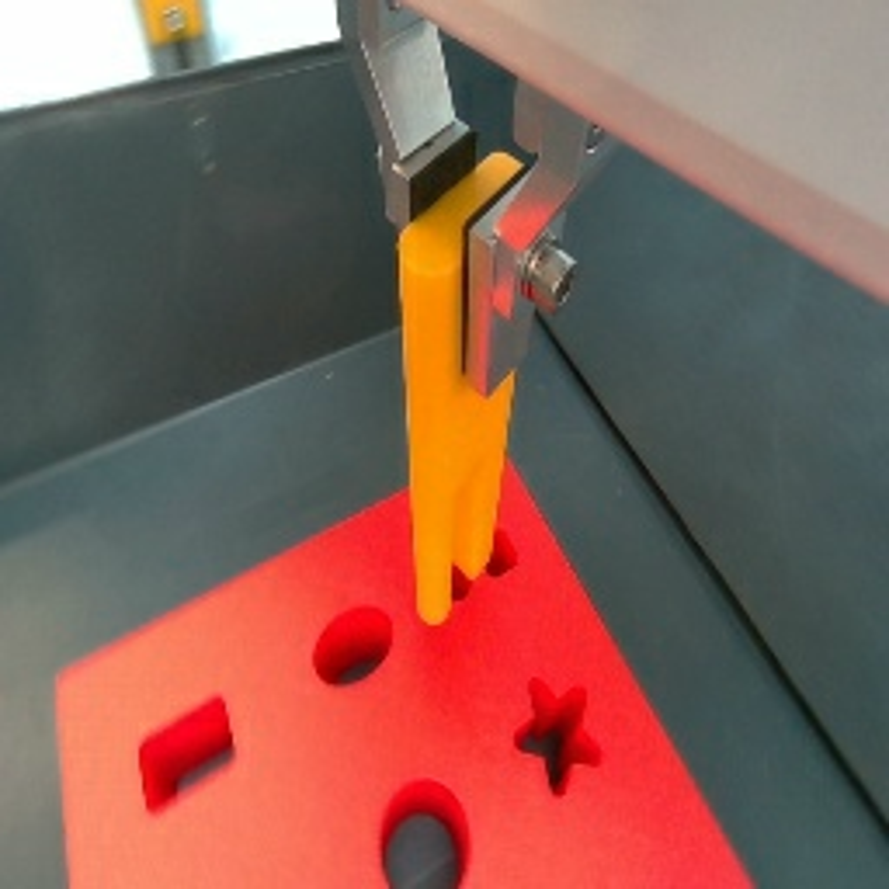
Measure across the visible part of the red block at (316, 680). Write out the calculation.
Real size ≈ 25.3 cm
Edge pixels: (60, 680), (633, 680)
Apparent size = 633 - 60 = 573 px
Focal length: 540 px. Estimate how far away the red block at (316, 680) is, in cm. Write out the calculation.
Depth = focal length × real size / apparent size = 540 × 25.3 / 573 = 23.8 cm
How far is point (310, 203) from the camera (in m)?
0.35
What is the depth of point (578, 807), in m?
0.22
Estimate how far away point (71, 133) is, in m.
0.28
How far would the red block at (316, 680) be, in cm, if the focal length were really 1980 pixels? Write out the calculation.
Depth = focal length × real size / apparent size = 1980 × 25.3 / 573 = 87.4 cm
